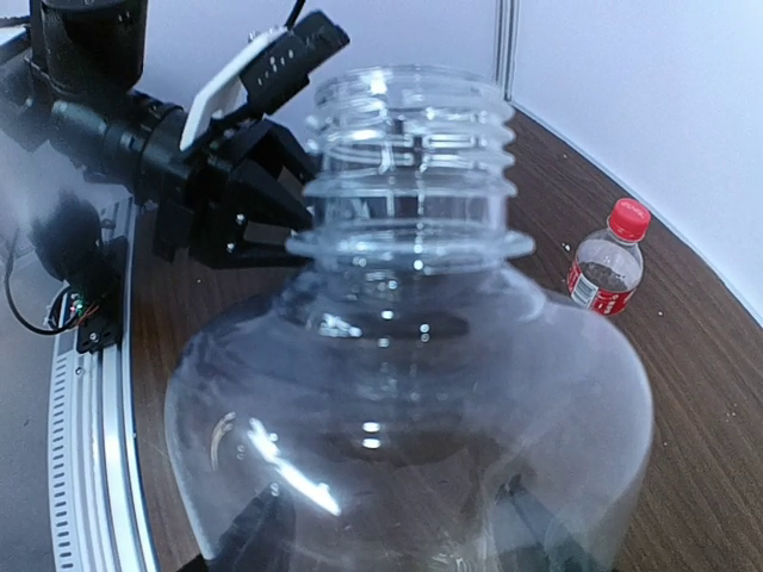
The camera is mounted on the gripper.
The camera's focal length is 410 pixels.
Query: If the robot turns its camera a little to the left, does the small bottle at [605, 274] move toward the middle of the view?
Result: No
Query: If the gripper slid straight sideways into the red cap at [628, 219], which side of the red cap at [628, 219], as the camera sees it, would not take the hit, left or right?
Result: Right
